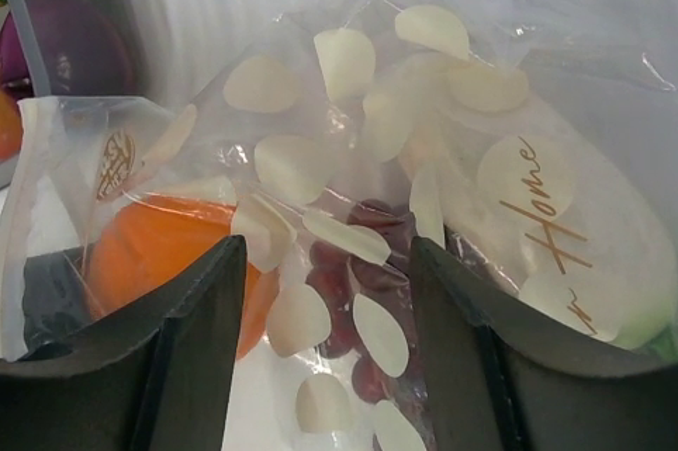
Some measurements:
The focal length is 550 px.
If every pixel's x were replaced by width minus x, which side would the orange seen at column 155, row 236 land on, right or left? right
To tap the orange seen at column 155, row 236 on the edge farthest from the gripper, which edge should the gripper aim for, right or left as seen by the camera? left
